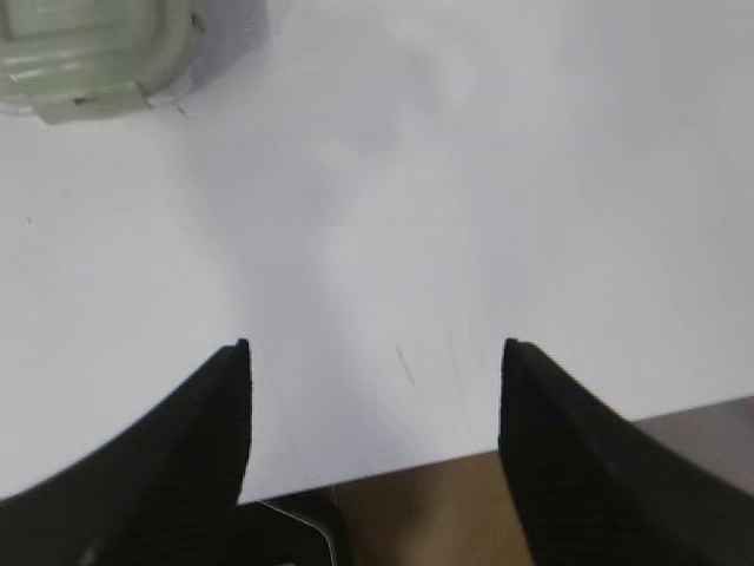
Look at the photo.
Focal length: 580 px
What distance is the lunch box at (96, 53) from the robot's fingertips?
(A) 11.9 centimetres
(B) 21.0 centimetres
(C) 6.8 centimetres
B
